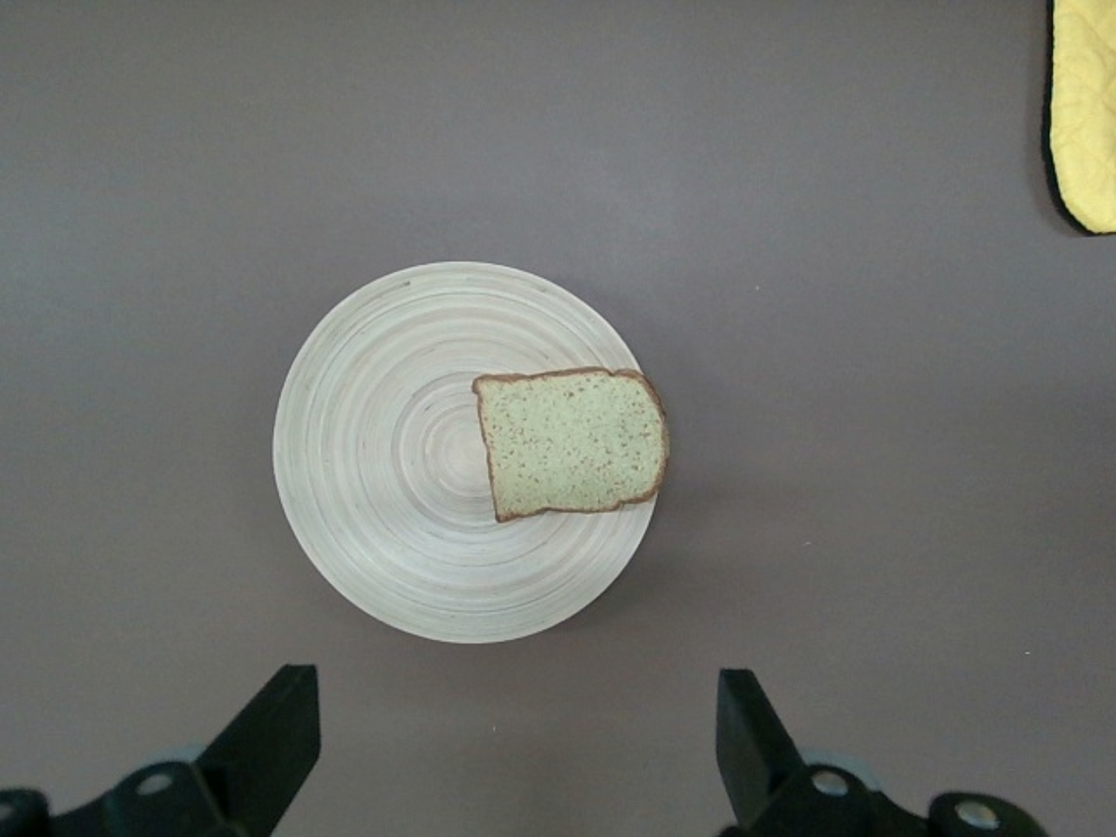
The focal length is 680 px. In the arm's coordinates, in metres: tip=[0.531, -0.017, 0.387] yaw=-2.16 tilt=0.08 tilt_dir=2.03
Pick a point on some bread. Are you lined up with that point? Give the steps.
Bread: pixel (576, 436)
Where the gripper would land: (568, 436)
Gap right in the image ≈ 0.006 m
Gap up in the image ≈ 0.000 m
Image right, in the arm's axes = (cos(yaw), sin(yaw)) = (cos(-2.16), sin(-2.16)) = (-0.556, -0.831)
Image up, in the arm's axes = (-sin(yaw), cos(yaw)) = (0.831, -0.556)
Move = gap right × image right + gap up × image up = 0.006 × (-0.556, -0.831) + 0.000 × (0.831, -0.556) = (-0.003, -0.005) m
Target = tip + move = (0.531, -0.017) + (-0.003, -0.005) = (0.528, -0.022) m
Length of the move = √((-0.003)² + (-0.005)²) = 0.006 m
Lined up (within 0.02 m)? 0.006 < 0.02, so yes
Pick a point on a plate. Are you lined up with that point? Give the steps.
Plate: pixel (381, 469)
Where the gripper would land: (568, 436)
Gap right in the image ≈ -0.154 m
Gap up in the image ≈ -0.031 m
Image right, in the arm's axes = (cos(yaw), sin(yaw)) = (cos(-2.16), sin(-2.16)) = (-0.556, -0.831)
Image up, in the arm's axes = (-sin(yaw), cos(yaw)) = (0.831, -0.556)
Move = gap right × image right + gap up × image up = -0.154 × (-0.556, -0.831) + (-0.031) × (0.831, -0.556) = (0.060, 0.145) m
Target = tip + move = (0.531, -0.017) + (0.060, 0.145) = (0.591, 0.128) m
Length of the move = √(0.060² + 0.145²) = 0.157 m
Lined up (within 0.02 m)? 0.157 ≥ 0.02, so no
